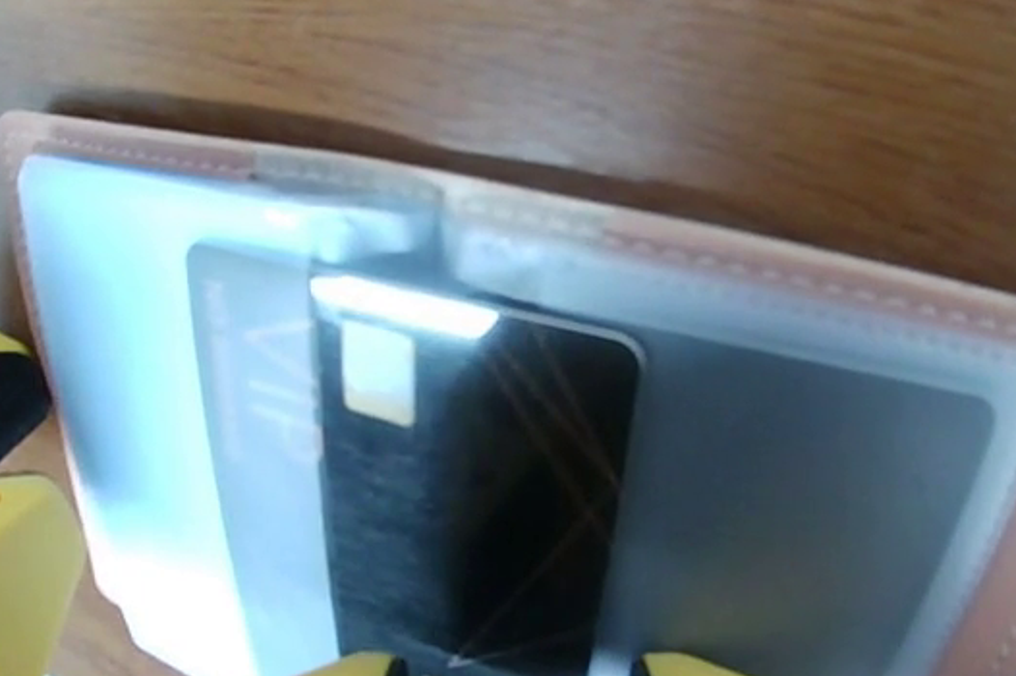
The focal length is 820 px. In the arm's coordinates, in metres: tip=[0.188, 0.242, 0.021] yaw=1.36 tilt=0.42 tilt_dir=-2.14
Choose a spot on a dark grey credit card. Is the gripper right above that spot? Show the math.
Dark grey credit card: pixel (472, 487)
Where the gripper would land: (570, 649)
Offset right in the image: about -0.011 m
Offset up in the image: about 0.023 m
Image right, in the arm's axes = (cos(yaw), sin(yaw)) = (cos(1.36), sin(1.36)) = (0.209, 0.978)
Image up, in the arm's axes = (-sin(yaw), cos(yaw)) = (-0.978, 0.209)
Move = offset right * image right + offset up * image up = -0.011 * (0.209, 0.978) + 0.023 * (-0.978, 0.209) = (-0.025, -0.006) m
Goal = tip + move = (0.188, 0.242) + (-0.025, -0.006) = (0.163, 0.236) m
Distance to move = sqrt((-0.025)^2 + (-0.006)^2) = 0.026 m
Lined up (within 0.02 m)? 0.026 >= 0.02, so no
